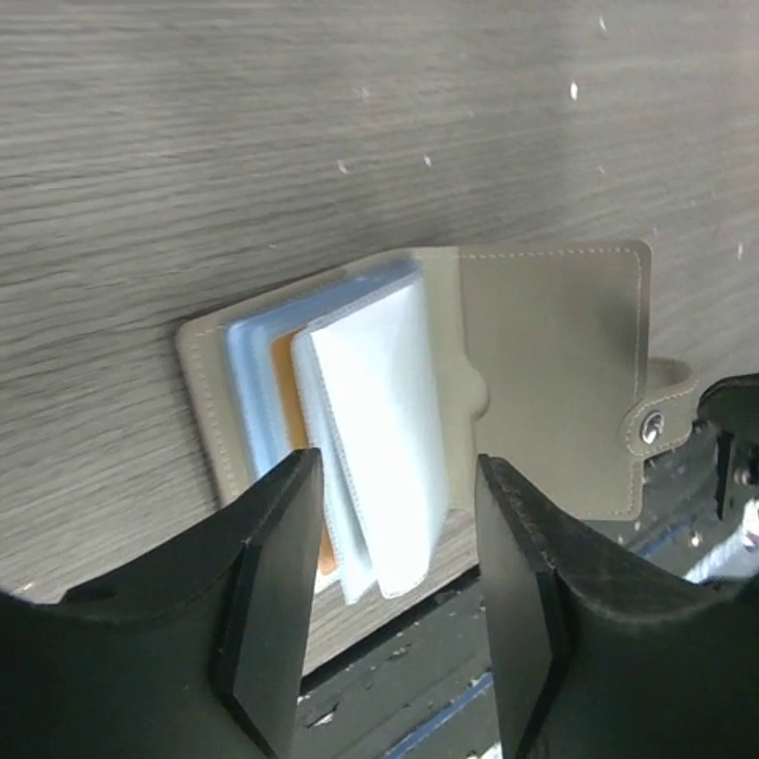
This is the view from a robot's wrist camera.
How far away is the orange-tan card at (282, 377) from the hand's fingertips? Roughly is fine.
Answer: 2 inches
